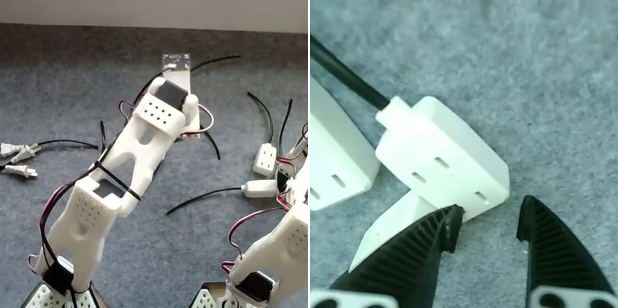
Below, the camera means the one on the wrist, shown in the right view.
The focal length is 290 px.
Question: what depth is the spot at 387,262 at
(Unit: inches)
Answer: 3.6 inches

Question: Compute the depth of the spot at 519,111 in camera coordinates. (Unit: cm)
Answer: 15.8 centimetres

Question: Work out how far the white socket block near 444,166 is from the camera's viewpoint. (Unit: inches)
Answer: 5.6 inches

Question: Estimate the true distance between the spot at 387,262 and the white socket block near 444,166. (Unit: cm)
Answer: 6.1 centimetres

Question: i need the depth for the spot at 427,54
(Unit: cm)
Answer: 14.3 centimetres

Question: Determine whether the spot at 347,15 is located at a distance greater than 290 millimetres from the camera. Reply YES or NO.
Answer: NO

